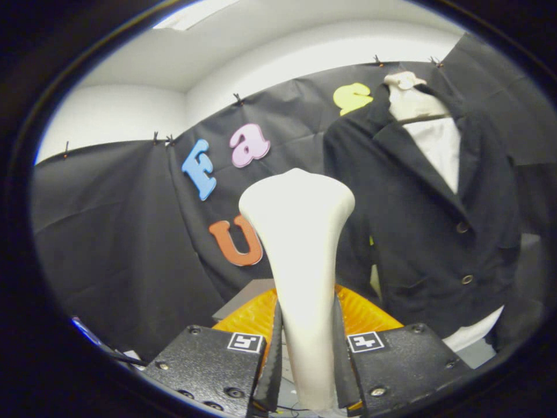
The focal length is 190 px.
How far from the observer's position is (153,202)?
2.597 ft

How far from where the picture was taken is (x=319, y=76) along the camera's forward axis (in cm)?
66.9

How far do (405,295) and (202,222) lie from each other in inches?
39.71

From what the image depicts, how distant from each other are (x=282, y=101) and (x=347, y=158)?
65.8 cm

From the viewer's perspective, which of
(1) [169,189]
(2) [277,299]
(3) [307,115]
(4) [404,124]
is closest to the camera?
(2) [277,299]

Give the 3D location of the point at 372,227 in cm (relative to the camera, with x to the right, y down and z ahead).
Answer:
(16.8, 3.8, 30.7)

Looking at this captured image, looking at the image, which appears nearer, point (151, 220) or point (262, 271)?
point (151, 220)

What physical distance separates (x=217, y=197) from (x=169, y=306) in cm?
69.8

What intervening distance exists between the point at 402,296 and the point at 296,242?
12.40 inches

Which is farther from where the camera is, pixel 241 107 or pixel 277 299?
pixel 241 107

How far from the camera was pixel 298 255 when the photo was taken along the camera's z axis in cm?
11.9

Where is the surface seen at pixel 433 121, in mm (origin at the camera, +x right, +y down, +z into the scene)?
(293, -205, 229)

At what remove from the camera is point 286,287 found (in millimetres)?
112

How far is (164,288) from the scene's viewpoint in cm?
68.7

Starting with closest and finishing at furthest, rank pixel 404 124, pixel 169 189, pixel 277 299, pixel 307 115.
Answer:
1. pixel 277 299
2. pixel 404 124
3. pixel 307 115
4. pixel 169 189

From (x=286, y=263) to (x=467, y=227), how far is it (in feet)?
1.081

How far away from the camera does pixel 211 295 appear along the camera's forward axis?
937 millimetres

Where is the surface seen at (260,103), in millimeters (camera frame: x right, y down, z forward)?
(-116, -600, 786)

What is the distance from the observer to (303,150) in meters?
0.772

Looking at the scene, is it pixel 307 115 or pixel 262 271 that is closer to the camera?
pixel 307 115

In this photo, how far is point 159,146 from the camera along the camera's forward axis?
33.88 inches

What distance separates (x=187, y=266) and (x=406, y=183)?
1025 mm

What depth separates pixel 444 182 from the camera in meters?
0.210
